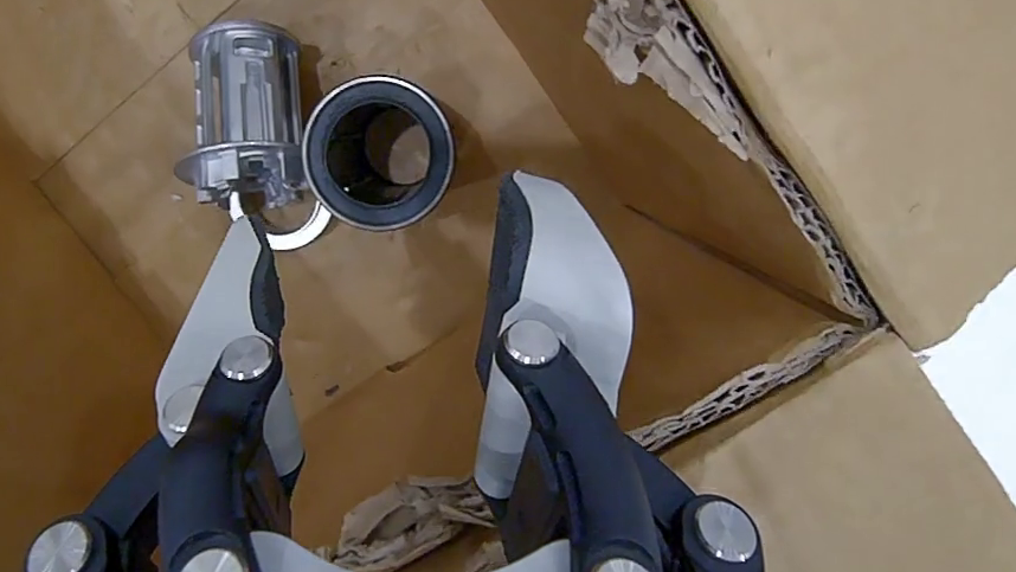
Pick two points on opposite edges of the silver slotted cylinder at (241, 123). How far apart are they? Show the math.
Real size ≈ 6.7 cm
Opposite edges: (241, 20), (241, 194)
Size in the image = 194 - 20 = 174 px
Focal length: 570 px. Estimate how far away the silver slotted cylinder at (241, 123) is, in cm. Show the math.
Depth = focal length * real size / size in the image = 570 * 6.7 / 174 = 21.9 cm
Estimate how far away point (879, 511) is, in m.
0.10
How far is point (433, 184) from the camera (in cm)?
19.0
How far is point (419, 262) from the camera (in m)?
0.27
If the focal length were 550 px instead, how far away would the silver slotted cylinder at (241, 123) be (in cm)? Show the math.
Depth = focal length * real size / size in the image = 550 * 6.7 / 174 = 21.2 cm
